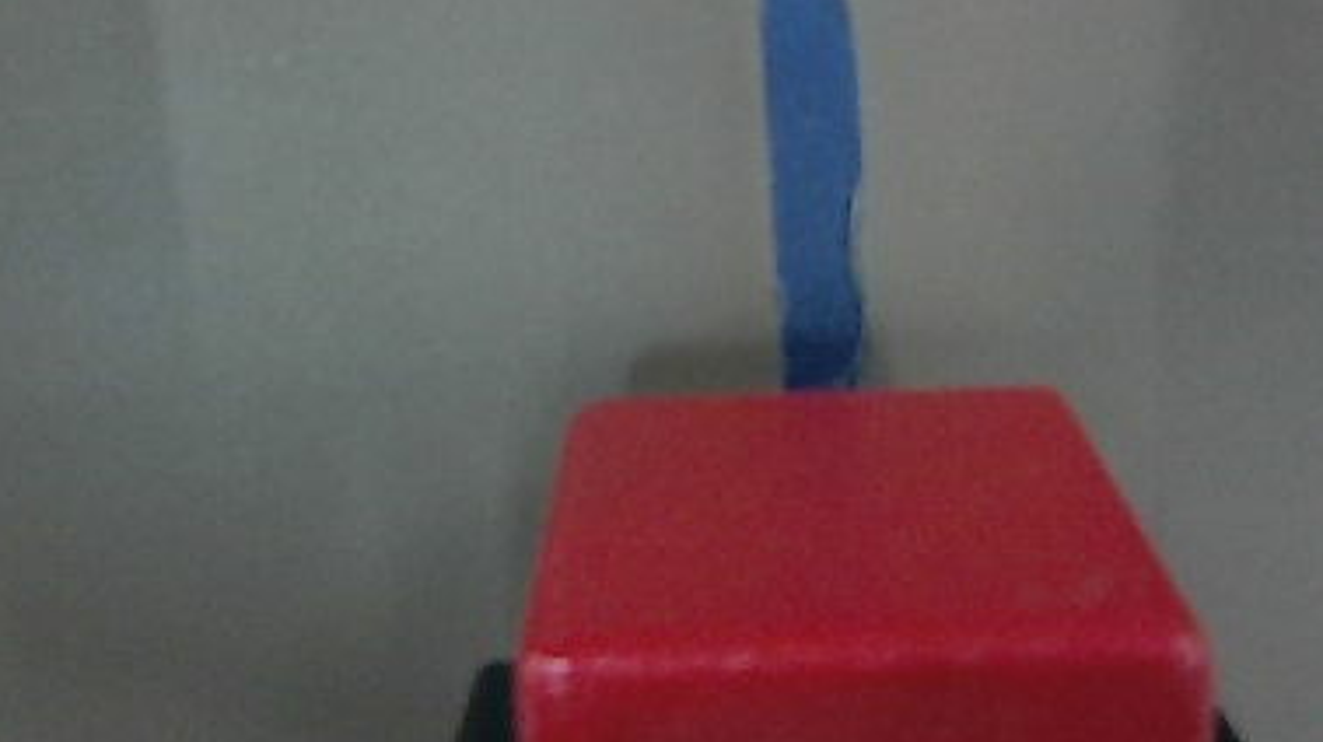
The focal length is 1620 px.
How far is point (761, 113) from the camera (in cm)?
17.2
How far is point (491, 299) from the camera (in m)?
0.172
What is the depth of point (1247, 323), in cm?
17.5
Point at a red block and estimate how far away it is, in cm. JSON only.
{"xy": [869, 687], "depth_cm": 11.7}
